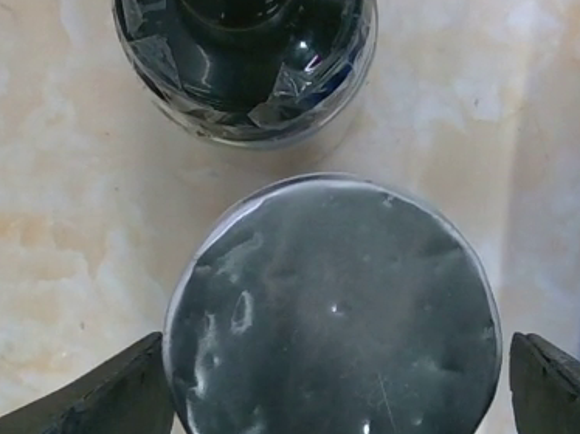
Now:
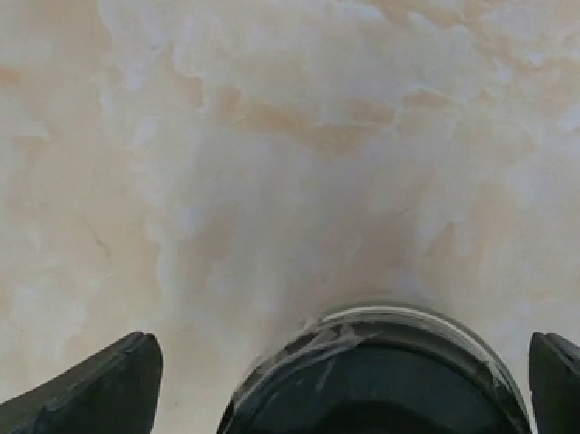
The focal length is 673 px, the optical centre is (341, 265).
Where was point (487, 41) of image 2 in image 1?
out of view
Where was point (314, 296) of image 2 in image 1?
hidden
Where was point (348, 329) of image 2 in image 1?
moved
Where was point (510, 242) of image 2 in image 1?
out of view
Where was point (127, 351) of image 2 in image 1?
on the gripper
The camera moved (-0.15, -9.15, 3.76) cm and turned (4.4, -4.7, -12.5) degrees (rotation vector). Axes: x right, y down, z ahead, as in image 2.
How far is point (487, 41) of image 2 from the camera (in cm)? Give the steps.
In image 1: out of view, so can't triangulate
Depth by eye ≈ 21.8 cm
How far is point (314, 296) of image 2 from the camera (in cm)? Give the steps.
In image 1: hidden, so can't triangulate
Depth by eye ≈ 22.1 cm
